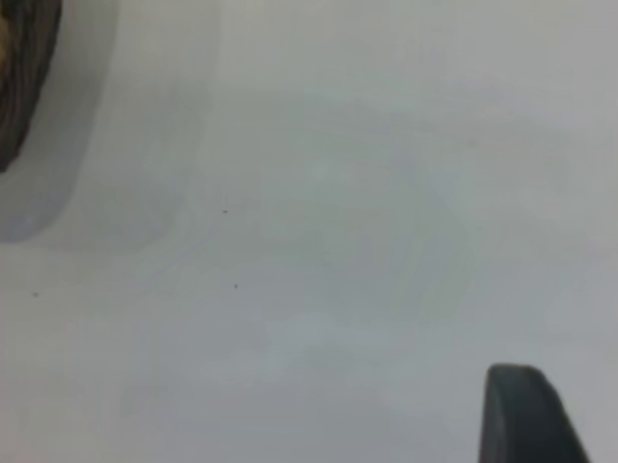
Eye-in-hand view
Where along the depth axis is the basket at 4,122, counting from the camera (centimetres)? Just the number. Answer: 38.5
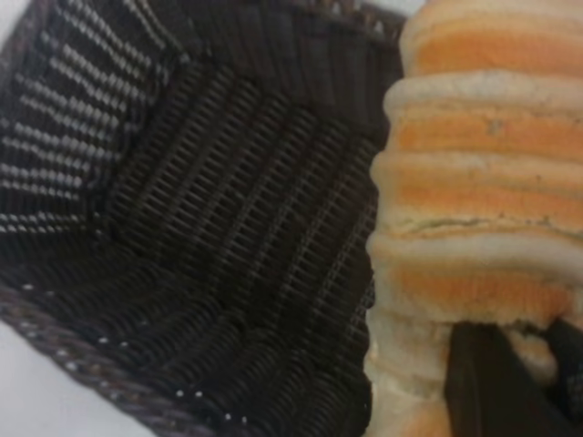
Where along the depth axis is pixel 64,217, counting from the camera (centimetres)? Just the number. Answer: 33.4
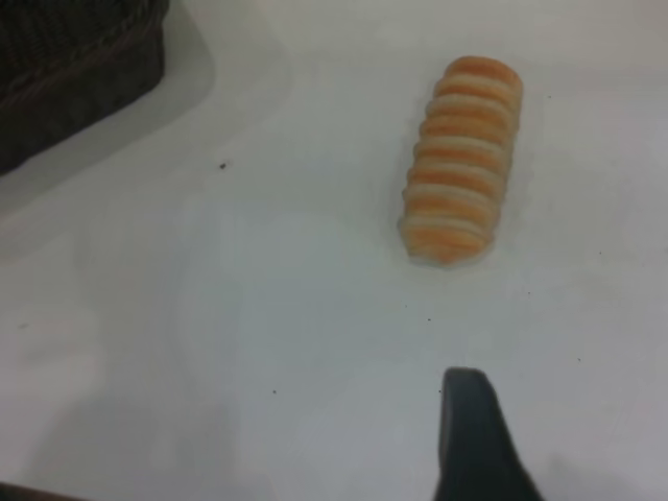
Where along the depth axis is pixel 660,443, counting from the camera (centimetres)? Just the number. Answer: 37.5
